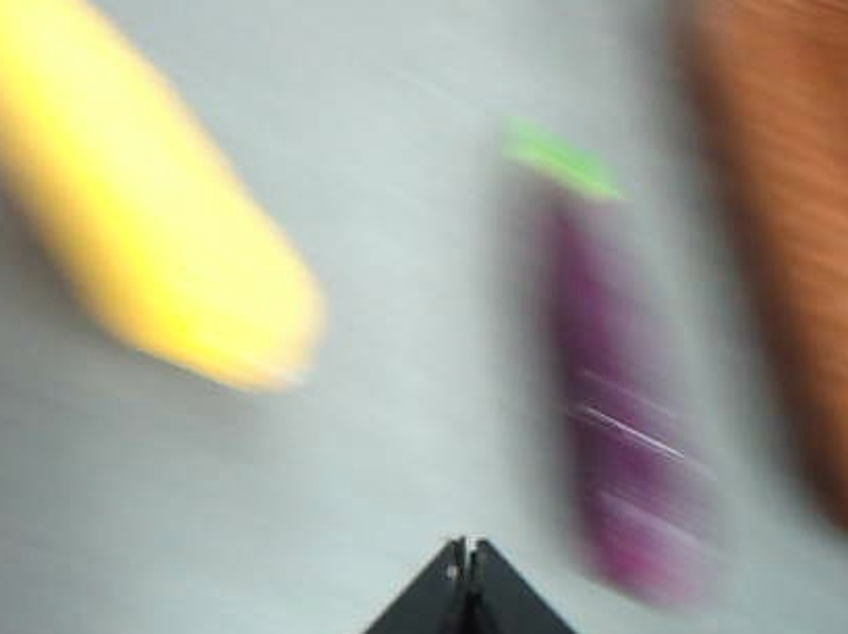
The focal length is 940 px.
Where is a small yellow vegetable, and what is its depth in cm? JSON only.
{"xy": [127, 189], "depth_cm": 26.2}
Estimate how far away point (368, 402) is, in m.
0.314
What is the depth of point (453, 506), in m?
0.314
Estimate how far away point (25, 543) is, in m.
0.259
